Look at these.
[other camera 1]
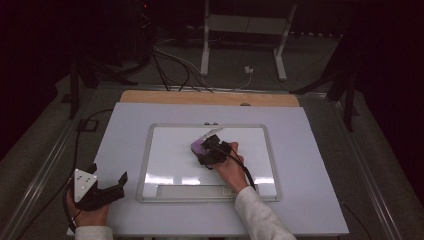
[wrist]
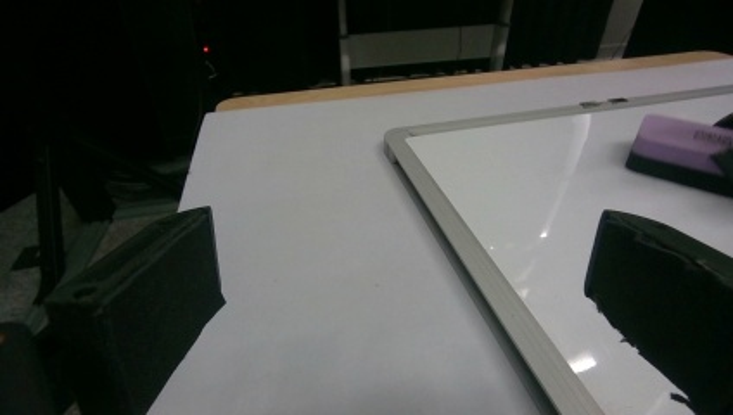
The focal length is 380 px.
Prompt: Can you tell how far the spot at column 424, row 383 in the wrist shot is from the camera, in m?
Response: 0.164

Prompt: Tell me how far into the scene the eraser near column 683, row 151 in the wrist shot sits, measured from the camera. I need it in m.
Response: 0.254

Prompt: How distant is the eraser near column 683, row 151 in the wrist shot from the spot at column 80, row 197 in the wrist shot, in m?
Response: 1.583

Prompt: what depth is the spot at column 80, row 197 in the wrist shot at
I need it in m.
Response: 1.282

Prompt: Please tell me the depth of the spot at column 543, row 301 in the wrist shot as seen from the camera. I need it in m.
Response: 0.189

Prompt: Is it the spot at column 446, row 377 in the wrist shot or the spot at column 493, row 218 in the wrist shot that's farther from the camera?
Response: spot at column 493, row 218 in the wrist shot

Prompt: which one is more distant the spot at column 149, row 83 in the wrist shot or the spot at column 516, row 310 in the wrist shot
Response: spot at column 149, row 83 in the wrist shot

